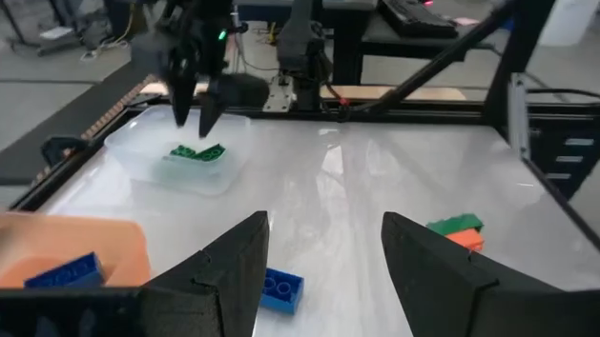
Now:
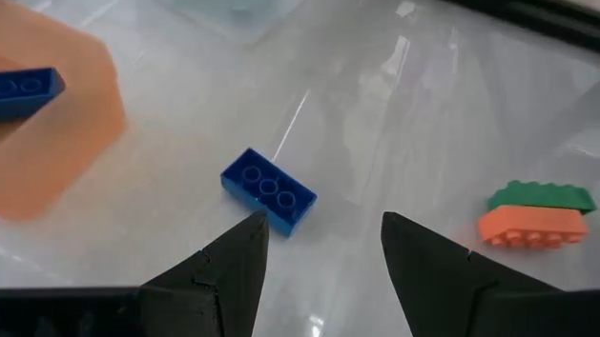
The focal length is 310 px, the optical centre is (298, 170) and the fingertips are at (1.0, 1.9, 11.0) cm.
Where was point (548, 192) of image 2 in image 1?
[452, 223]
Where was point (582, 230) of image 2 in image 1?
[481, 240]
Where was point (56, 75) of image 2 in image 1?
[96, 257]
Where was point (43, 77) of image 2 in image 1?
[88, 261]
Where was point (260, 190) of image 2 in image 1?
[263, 287]
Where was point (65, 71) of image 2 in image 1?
[101, 252]
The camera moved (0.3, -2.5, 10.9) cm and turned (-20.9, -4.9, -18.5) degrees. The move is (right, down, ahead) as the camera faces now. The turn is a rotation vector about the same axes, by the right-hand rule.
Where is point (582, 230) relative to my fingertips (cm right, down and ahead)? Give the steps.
In image 1: (481, 240)
Lens distortion: small
Corrected for the turn = (481, 240) rotated by (20.9, 4.9, 18.5) degrees = (494, 187)
Disparity in x = 494 − 582 = -88 px
Pixels from centre = 494 − 298 = 196 px
Depth = (focal length × move right − pixels from centre × move ahead) / disparity = (310 × 0.3 − 196 × 10.9) / (-88) = (93 − 2136.4) / (-88) = -2043.4 / (-88) = 23.2 cm
Right of the camera ≈ 21.5 cm
Down from the camera ≈ 4.6 cm
From the fingertips = (right, down, depth) − fingertips = (21.5, 4.6, 23.2) − (1.0, 1.9, 11.0) = (20.5, 2.7, 12.2) cm
If I closed now, would that point be between the fingertips? no
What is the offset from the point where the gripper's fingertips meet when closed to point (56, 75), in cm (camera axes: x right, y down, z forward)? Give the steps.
In image 1: (96, 257)
Lens distortion: small
Corrected for the turn = (96, 257) rotated by (20.9, 4.9, 18.5) degrees = (133, 81)
Disparity in x = 133 − 56 = 77 px
Pixels from centre = 133 − 298 = -165 px
Depth = (focal length × move right − pixels from centre × move ahead) / disparity = (310 × 0.3 − (-165) × 10.9) / 77 = (93 − (-1798.5)) / 77 = 1891.5 / 77 = 24.6 cm
Right of the camera ≈ -19.5 cm
Down from the camera ≈ -7.6 cm
From the fingertips = (right, down, depth) − fingertips = (-19.5, -7.6, 24.6) − (1.0, 1.9, 11.0) = (-20.5, -9.5, 13.6) cm
If I closed now, would that point be between the fingertips? no
